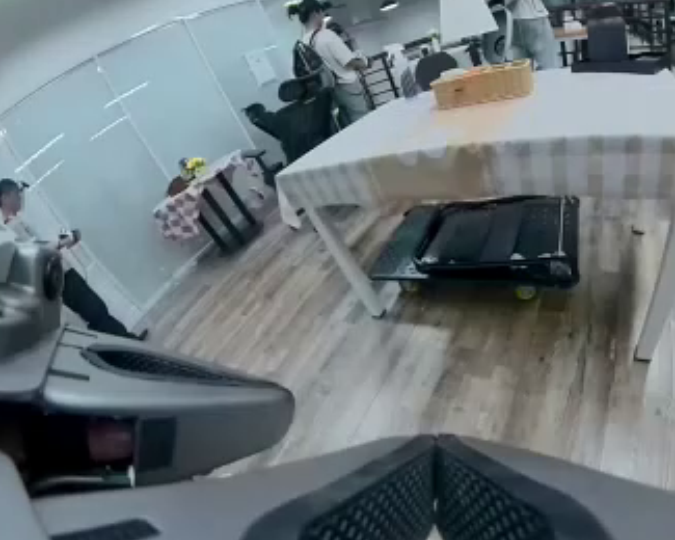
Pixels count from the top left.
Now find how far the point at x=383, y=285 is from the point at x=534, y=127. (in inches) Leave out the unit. 42.5
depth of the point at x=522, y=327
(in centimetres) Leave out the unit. 93.4
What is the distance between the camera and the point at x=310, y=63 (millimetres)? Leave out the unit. 2142
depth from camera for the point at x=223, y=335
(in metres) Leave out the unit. 1.935
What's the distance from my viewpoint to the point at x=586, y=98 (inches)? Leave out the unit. 20.0
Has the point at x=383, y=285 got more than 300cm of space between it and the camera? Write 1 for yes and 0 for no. 0
